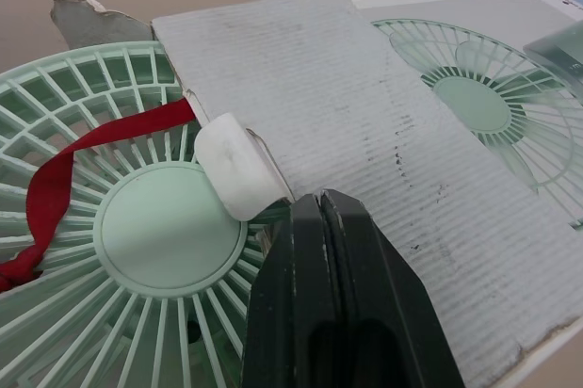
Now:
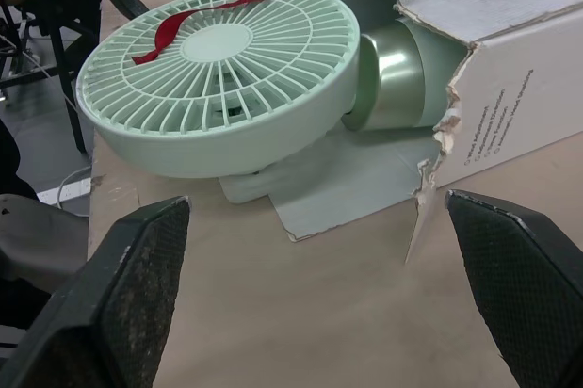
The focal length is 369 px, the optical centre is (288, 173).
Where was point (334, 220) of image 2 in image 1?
out of view
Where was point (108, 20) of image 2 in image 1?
out of view
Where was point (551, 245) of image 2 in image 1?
on the gripper
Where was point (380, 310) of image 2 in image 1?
out of view
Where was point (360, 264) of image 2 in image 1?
out of view
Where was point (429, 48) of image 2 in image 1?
hidden
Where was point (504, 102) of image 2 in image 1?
out of view
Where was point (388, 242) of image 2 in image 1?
out of view
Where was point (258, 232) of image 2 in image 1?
out of view
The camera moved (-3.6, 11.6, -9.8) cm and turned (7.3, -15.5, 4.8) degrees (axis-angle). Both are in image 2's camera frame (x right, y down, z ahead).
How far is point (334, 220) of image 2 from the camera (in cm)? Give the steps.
Same point in image 1: out of view, so can't triangulate
Estimated depth: about 19.3 cm
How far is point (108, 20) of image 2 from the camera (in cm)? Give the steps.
Same point in image 1: out of view, so can't triangulate
Estimated depth: about 43.7 cm
